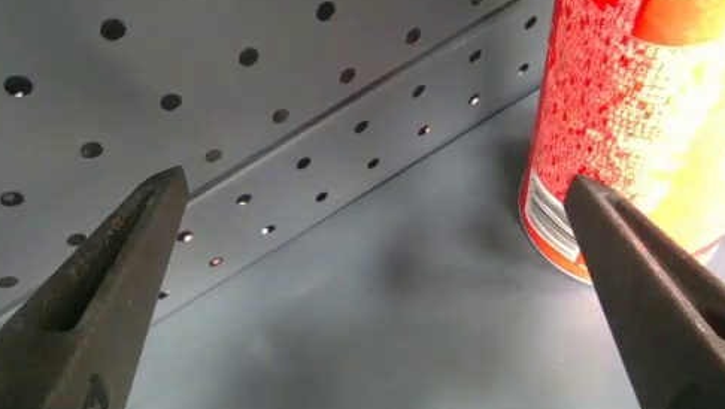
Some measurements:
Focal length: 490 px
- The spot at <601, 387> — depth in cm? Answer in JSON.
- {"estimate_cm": 16.0}
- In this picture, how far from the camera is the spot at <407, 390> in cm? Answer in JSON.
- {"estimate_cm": 16.9}
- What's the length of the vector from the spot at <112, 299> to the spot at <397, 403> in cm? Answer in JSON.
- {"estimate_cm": 11.4}
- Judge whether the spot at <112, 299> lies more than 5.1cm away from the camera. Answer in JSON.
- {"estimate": true}
